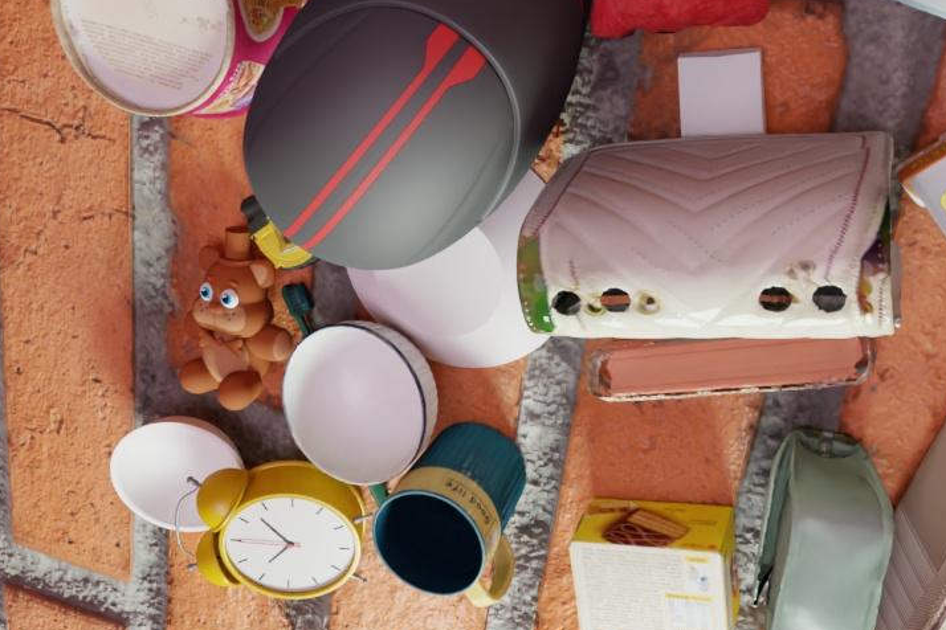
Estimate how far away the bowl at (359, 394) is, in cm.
87.6
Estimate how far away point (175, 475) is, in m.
0.957
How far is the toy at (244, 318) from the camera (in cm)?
90.2
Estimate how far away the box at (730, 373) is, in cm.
79.7
